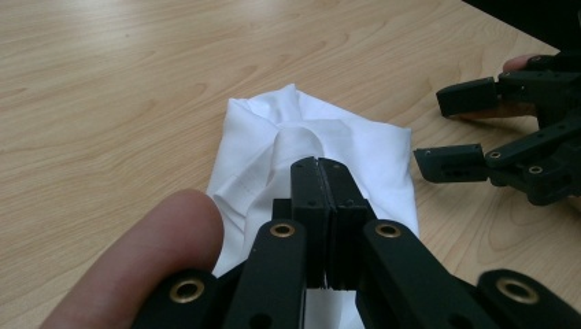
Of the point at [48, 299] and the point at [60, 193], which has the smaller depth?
When the point at [48, 299] and the point at [60, 193] are compared by distance to the camera, the closer is the point at [48, 299].
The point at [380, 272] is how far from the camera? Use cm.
The point at [380, 272] lies at roughly 6.1 centimetres from the camera.
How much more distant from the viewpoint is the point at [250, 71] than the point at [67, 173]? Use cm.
The additional distance from the camera to the point at [250, 71], beyond the point at [67, 173], is 8.0 centimetres.
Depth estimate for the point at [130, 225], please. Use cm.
Seen from the camera, the point at [130, 225] lies at a depth of 16.8 centimetres.
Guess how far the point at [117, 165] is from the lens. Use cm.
Along the camera's viewing axis, the point at [117, 165] is 19.1 centimetres out.
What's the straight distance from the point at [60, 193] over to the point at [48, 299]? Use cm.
A string stretched from the point at [60, 193] to the point at [48, 299] would measure 6.1 centimetres.
